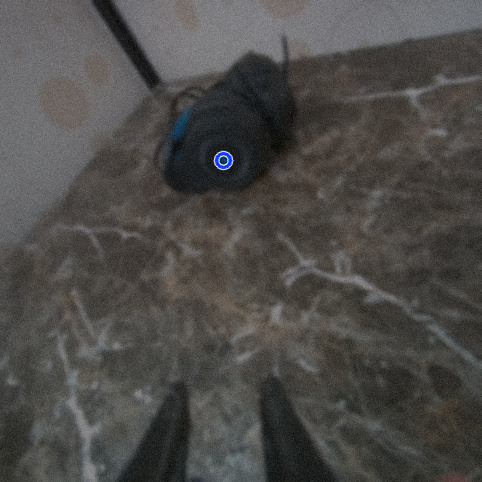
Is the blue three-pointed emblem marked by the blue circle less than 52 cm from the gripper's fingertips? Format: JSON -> {"result": true}
